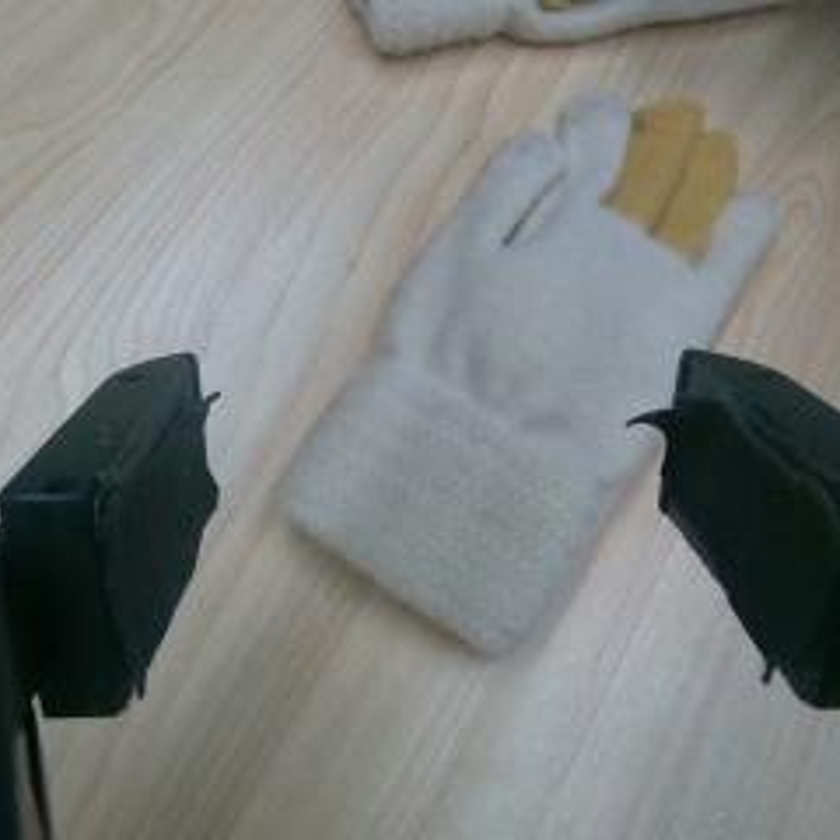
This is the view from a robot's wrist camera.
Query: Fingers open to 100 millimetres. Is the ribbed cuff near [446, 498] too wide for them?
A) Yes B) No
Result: B
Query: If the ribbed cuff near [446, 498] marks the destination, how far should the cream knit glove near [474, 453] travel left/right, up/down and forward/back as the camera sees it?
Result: 8 millimetres to the left, then 12 millimetres down, then 3 millimetres back
